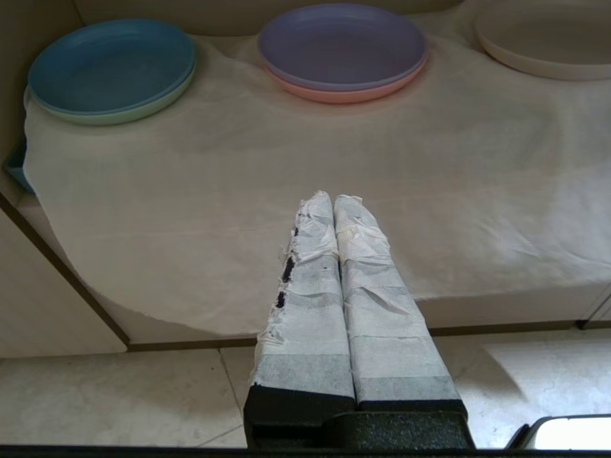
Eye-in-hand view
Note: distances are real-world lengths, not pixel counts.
| d(point (x=227, y=128), point (x=53, y=25)) | 32.7 centimeters |
| further back: point (x=540, y=212) or point (x=84, y=390) | Point (x=84, y=390) |
| point (x=463, y=374) depth value | 72.4 centimeters |
| measured distance point (x=84, y=390) to point (x=540, y=212) | 79.5 centimeters |
| farther object (point (x=53, y=25) | point (x=227, y=128)) | Point (x=53, y=25) |
| how much farther point (x=90, y=319) is than point (x=245, y=289) | 20.4 centimeters |
| Distance (point (x=90, y=319), point (x=245, y=289)) | 35.2 centimeters |
